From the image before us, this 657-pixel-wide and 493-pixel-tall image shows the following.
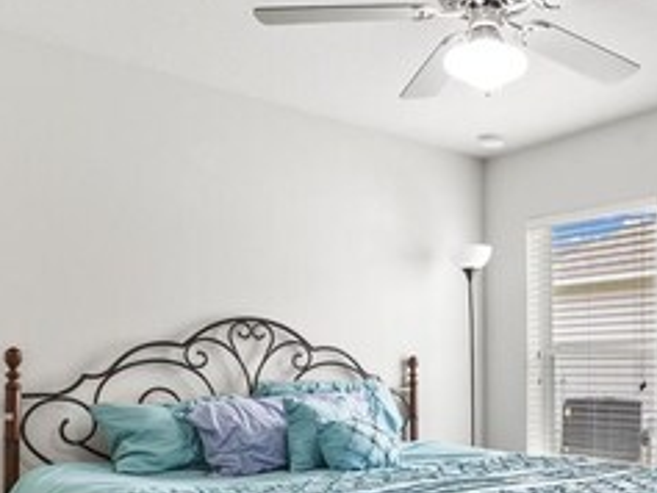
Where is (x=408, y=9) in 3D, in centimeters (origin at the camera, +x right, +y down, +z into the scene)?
(26, -70, 259)

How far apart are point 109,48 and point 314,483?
6.87ft

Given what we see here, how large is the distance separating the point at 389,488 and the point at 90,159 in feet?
6.68

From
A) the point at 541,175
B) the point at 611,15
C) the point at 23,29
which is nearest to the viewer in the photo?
the point at 611,15

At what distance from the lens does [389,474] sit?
3.19 meters

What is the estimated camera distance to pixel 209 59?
3959 mm

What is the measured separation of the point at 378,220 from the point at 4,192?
6.24 ft

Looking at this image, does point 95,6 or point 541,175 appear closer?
point 95,6

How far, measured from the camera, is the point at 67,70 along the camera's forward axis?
3.96m

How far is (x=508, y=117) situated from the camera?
4.48 metres

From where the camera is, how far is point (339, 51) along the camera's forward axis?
147 inches

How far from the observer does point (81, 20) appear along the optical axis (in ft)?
12.0

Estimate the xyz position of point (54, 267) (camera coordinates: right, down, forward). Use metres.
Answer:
(-1.11, 0.12, 3.79)

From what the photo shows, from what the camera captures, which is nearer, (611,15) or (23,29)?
(611,15)

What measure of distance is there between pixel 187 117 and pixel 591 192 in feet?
7.06

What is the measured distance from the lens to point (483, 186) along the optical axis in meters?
5.35

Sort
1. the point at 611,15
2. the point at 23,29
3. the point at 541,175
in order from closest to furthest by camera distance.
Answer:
1. the point at 611,15
2. the point at 23,29
3. the point at 541,175

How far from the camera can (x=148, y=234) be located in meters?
4.04

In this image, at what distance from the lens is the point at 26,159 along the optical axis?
3.81 m

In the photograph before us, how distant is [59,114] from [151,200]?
490 mm

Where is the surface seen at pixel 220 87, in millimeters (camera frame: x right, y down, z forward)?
(-470, -735, 4310)

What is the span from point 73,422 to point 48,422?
0.10m
